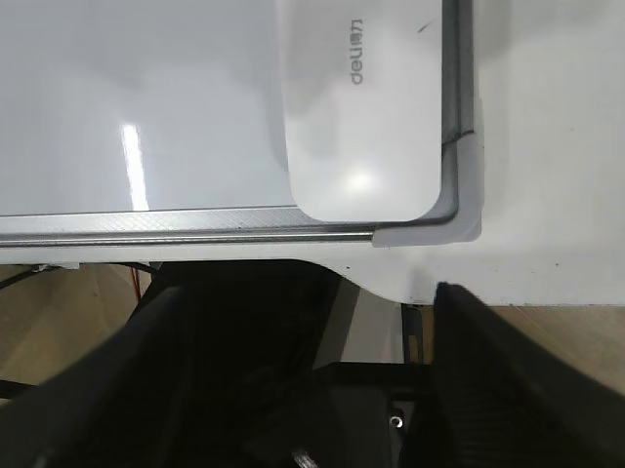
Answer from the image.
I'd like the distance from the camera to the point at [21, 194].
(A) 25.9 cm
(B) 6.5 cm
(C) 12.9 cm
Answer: (A)
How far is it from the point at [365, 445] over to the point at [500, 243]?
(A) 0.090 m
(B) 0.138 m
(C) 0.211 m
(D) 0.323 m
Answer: (B)
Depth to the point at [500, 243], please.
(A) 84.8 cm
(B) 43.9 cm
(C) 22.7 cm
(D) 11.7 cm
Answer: (C)
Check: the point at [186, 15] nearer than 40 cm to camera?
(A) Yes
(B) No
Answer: (A)
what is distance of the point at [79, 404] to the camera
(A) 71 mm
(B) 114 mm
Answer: (A)
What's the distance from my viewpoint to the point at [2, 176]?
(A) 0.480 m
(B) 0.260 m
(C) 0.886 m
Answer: (B)
